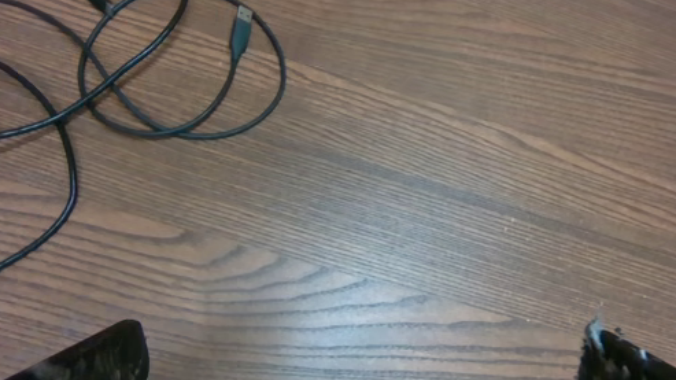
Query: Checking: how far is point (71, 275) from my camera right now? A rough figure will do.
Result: 0.31 meters
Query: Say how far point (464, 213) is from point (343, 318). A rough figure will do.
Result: 0.13 meters
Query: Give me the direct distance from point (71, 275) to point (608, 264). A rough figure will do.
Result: 0.41 meters
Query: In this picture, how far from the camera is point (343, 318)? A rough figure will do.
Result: 0.32 meters
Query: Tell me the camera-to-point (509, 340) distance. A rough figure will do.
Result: 0.33 meters
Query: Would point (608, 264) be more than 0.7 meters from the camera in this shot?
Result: no
